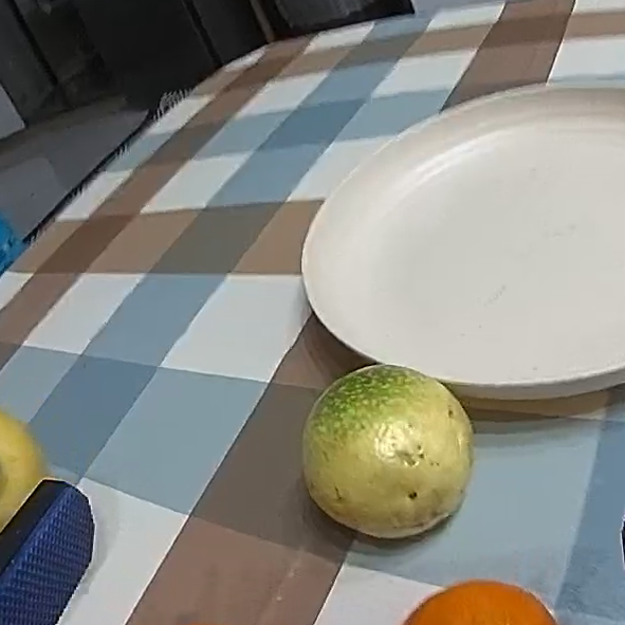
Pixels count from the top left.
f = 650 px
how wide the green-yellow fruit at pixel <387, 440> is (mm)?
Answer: 45
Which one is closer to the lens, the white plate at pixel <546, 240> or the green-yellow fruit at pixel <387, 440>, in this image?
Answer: green-yellow fruit
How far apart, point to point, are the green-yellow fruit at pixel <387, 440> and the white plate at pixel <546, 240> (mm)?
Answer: 137
